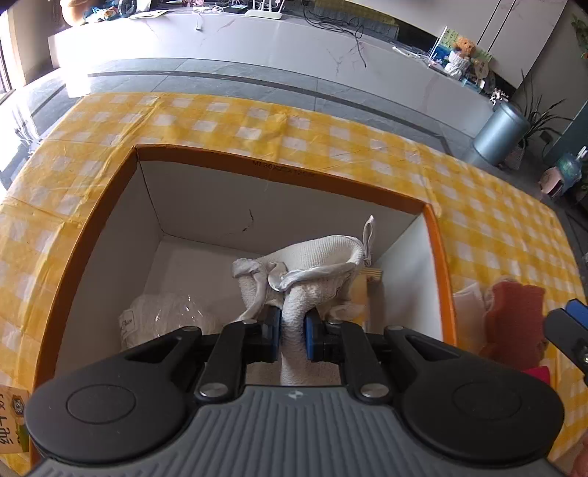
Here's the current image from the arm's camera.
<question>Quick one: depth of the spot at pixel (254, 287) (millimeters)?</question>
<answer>Roughly 136 mm from the viewpoint.</answer>
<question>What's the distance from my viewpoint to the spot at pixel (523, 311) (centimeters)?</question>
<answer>The camera is 20.0 cm from the spot at pixel (523, 311).</answer>
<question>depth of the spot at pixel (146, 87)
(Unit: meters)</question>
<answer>Somewhere near 1.044 m.</answer>
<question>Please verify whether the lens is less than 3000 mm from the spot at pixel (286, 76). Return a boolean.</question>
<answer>true</answer>
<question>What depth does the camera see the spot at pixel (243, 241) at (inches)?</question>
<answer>Estimated at 9.2 in.</answer>
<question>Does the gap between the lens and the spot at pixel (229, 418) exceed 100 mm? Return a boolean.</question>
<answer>false</answer>
